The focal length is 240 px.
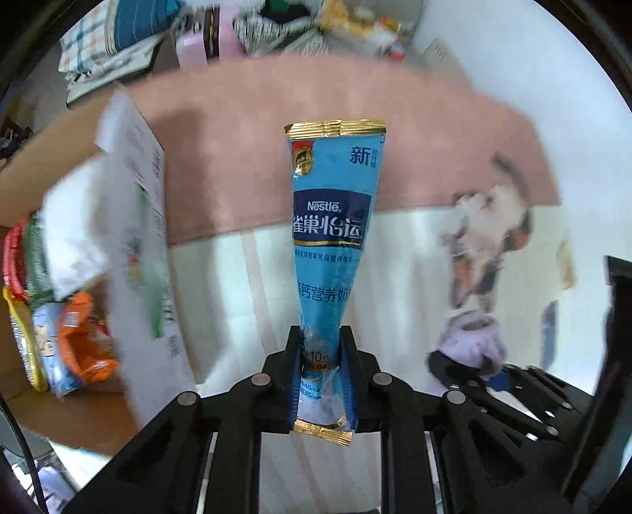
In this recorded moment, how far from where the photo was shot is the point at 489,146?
0.325 m

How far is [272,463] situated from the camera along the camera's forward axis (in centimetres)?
22.6

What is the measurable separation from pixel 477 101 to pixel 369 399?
568 mm

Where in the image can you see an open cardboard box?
(47, 166)

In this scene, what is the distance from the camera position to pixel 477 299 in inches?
11.71

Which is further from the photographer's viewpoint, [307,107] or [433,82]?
[433,82]

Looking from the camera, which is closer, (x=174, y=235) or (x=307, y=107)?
(x=174, y=235)

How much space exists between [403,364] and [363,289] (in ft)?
0.358

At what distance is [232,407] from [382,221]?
0.805 ft

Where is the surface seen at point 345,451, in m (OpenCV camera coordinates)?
(0.036, 0.235, 0.247)

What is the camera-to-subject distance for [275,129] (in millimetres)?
238

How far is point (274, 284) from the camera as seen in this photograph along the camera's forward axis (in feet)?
0.772

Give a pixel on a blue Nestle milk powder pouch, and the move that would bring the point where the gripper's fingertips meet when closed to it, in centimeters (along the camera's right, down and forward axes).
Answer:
(334,222), offset (0.6, -5.0, -5.1)

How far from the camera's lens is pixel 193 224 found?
0.713 ft

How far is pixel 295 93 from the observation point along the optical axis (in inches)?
9.62

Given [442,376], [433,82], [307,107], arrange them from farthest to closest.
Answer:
[433,82]
[307,107]
[442,376]

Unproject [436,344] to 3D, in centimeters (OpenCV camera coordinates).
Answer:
(15.4, 9.9, 27.8)

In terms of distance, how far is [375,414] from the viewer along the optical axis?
0.204 ft

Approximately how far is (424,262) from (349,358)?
8.81 inches
